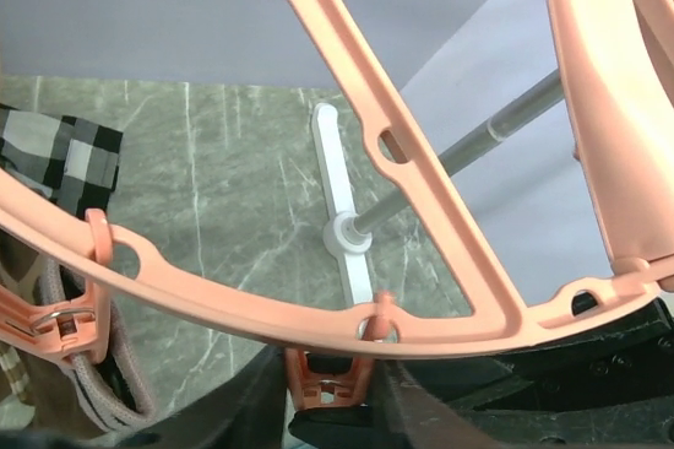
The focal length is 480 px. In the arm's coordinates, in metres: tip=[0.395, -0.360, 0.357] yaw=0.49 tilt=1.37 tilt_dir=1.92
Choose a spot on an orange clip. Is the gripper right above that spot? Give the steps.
Orange clip: at (308, 385)
Where the gripper would land: (332, 354)
Error right in the picture ≈ -0.007 m
Error up in the picture ≈ -0.010 m
Picture right, in the arm's axes = (cos(yaw), sin(yaw)) = (cos(0.49), sin(0.49)) = (0.882, 0.471)
Picture up, in the arm's axes = (-sin(yaw), cos(yaw)) = (-0.471, 0.882)
Move = error right · picture right + error up · picture up = -0.007 · (0.882, 0.471) + (-0.010) · (-0.471, 0.882) = (-0.001, -0.012) m
New position = tip + move = (0.395, -0.360) + (-0.001, -0.012) = (0.394, -0.372) m
Distance to move = √((-0.001)² + (-0.012)²) = 0.012 m
Lined up (within 0.02 m)? 0.012 < 0.02, so yes
